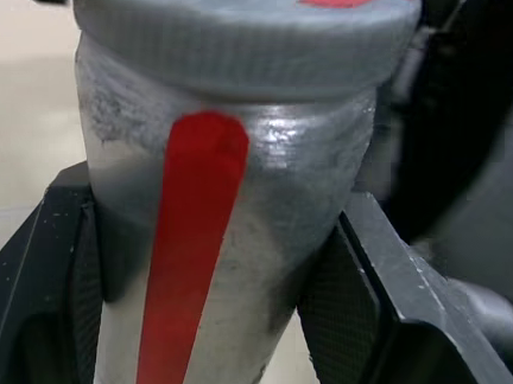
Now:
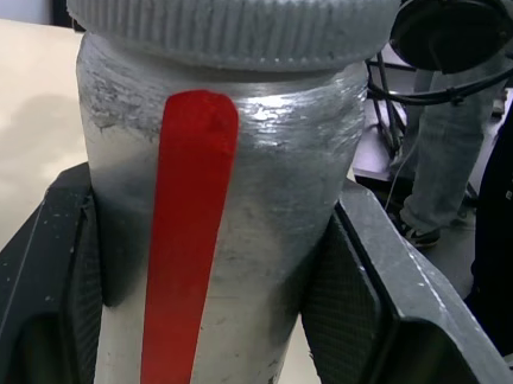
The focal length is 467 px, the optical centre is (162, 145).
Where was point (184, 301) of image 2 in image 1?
on the gripper
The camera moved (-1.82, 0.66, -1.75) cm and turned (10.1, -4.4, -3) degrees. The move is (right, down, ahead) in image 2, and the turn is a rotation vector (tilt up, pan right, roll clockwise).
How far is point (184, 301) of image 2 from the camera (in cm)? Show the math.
Same point in image 1: it moves with the camera, so can't triangulate
Depth ≈ 7.0 cm
